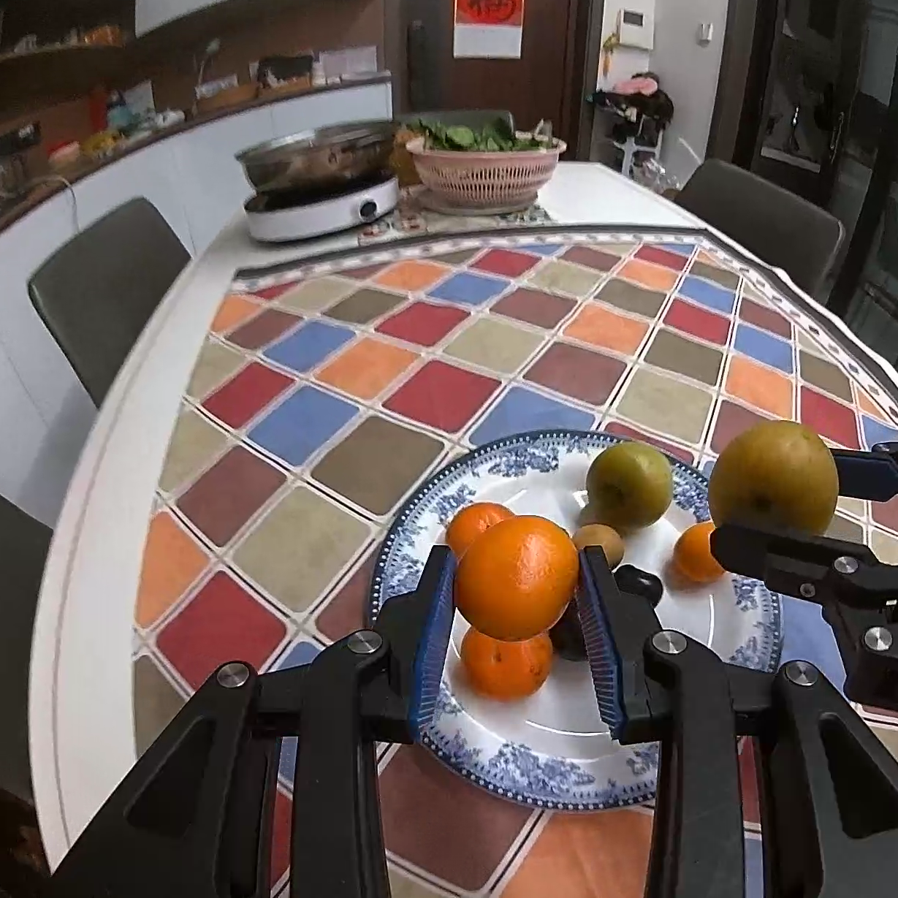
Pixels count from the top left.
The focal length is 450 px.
I'd like to know the distance between the blue-and-white plate at (547,751) and the green fruit at (628,480). I need it in millimeters. Format: JSON
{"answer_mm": 140}
Determine the physical width of the green fruit at (628,480). I need it in millimeters. Format: JSON
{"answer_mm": 46}
